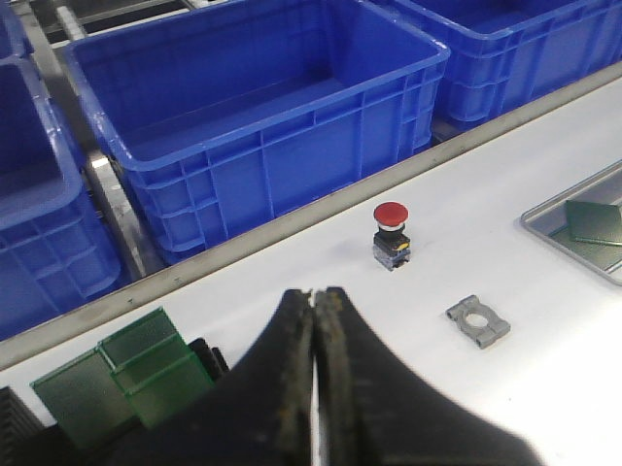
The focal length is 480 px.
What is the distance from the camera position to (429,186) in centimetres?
68.5

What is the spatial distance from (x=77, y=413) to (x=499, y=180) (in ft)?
1.899

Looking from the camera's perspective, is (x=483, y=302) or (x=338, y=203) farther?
(x=338, y=203)

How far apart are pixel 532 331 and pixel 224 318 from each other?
0.324 meters

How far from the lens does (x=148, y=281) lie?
560mm

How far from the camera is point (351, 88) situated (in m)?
0.554

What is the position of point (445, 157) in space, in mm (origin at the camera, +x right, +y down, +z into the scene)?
(204, -82, 727)

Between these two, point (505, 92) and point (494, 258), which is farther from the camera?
point (505, 92)

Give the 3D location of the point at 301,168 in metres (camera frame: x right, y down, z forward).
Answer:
(-0.013, -0.054, 0.593)

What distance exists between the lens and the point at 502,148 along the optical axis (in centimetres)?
73.9

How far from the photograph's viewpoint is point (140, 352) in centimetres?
41.7

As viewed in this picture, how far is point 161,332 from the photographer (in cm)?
42.2

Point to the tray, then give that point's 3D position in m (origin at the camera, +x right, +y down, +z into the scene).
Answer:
(536, 221), at (0.281, 0.013, 0.599)

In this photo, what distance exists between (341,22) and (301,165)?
32.5 centimetres

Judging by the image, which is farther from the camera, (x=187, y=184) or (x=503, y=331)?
(x=187, y=184)

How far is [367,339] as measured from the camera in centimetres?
9.1

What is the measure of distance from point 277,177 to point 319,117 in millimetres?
88

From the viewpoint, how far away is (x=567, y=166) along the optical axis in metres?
0.684
